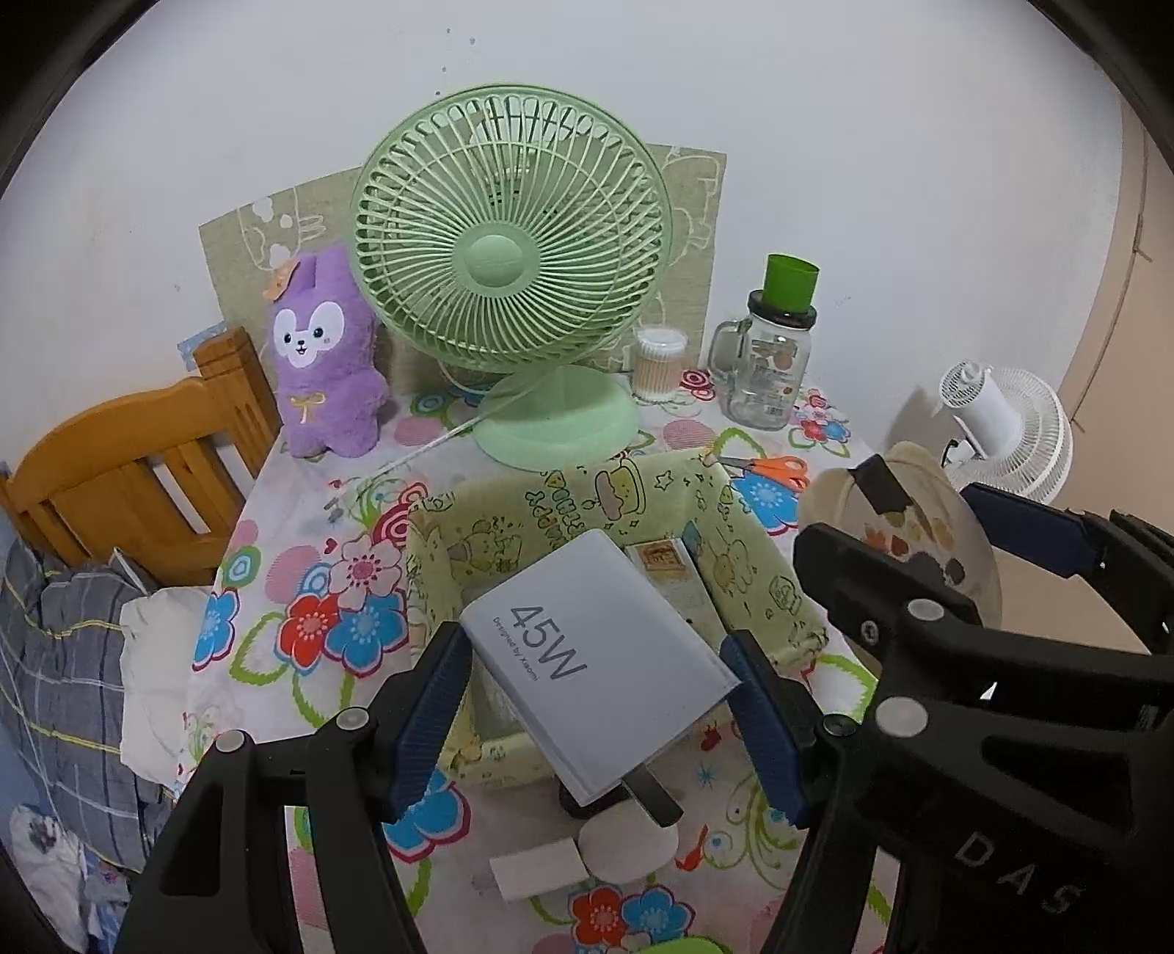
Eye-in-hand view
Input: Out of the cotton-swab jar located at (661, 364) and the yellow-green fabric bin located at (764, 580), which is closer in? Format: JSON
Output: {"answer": "yellow-green fabric bin"}
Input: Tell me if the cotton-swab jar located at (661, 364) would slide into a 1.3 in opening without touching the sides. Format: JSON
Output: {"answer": false}
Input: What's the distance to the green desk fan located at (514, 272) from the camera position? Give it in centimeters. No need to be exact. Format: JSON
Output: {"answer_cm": 24}
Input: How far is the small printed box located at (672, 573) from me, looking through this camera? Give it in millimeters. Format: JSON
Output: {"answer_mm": 307}
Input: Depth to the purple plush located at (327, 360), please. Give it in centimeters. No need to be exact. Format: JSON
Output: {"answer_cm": 37}
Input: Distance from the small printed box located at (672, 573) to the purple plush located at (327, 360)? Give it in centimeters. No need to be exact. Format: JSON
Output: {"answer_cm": 37}
